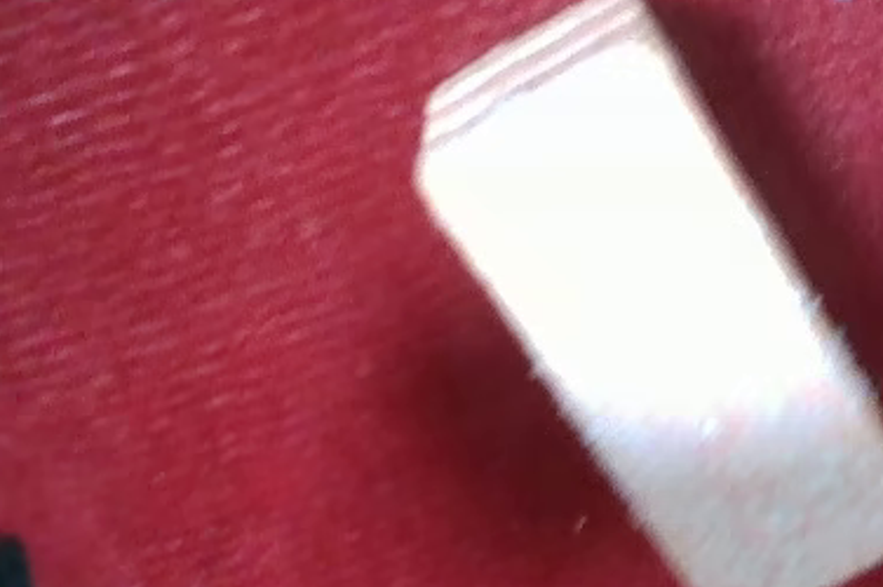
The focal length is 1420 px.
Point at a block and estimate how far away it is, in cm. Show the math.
Pixel: (665, 304)
Edge pixels: (549, 389), (784, 251)
Span in pixels = sqrt((784 - 549)^2 + (389 - 251)^2) = 273 px
Physical span: about 2.8 cm
Distance from the camera = focal length * physical span / span in pixels = 1420 * 2.8 / 273 = 14.6 cm
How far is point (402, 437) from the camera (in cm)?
18.4
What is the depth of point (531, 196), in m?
0.139
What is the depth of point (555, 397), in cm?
18.3
